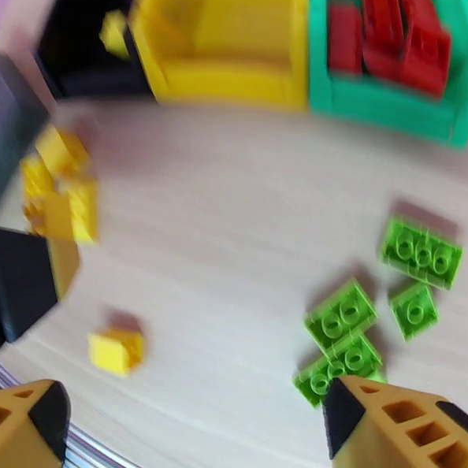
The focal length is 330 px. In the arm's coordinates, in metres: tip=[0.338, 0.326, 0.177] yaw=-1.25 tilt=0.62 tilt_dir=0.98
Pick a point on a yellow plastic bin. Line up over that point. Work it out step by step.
Yellow plastic bin: at (210, 44)
Where the gripper would land: (283, 300)
Error right in the picture ≈ -0.050 m
Error up in the picture ≈ 0.218 m
Picture right, in the arm's axes = (cos(yaw), sin(yaw)) = (cos(-1.25), sin(-1.25)) = (0.315, -0.949)
Picture up, in the arm's axes = (-sin(yaw), cos(yaw)) = (0.949, 0.315)
Move = error right × picture right + error up × picture up = -0.050 × (0.315, -0.949) + 0.218 × (0.949, 0.315) = (0.191, 0.116) m
Goal = tip + move = (0.338, 0.326) + (0.191, 0.116) = (0.529, 0.442) m
Length of the move = √(0.191² + 0.116²) = 0.223 m
Lined up before moving (within 0.02 m)? 0.223 ≥ 0.02, so no
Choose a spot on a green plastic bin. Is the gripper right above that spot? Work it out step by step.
Green plastic bin: at (368, 99)
Where the gripper would land: (283, 300)
Error right in the picture ≈ 0.068 m
Error up in the picture ≈ 0.135 m
Picture right, in the arm's axes = (cos(yaw), sin(yaw)) = (cos(-1.25), sin(-1.25)) = (0.315, -0.949)
Picture up, in the arm's axes = (-sin(yaw), cos(yaw)) = (0.949, 0.315)
Move = error right × picture right + error up × picture up = 0.068 × (0.315, -0.949) + 0.135 × (0.949, 0.315) = (0.150, -0.022) m
Goal = tip + move = (0.338, 0.326) + (0.150, -0.022) = (0.488, 0.304) m
Length of the move = √(0.150² + (-0.022)²) = 0.152 m
Lined up (within 0.02 m)? 0.152 ≥ 0.02, so no
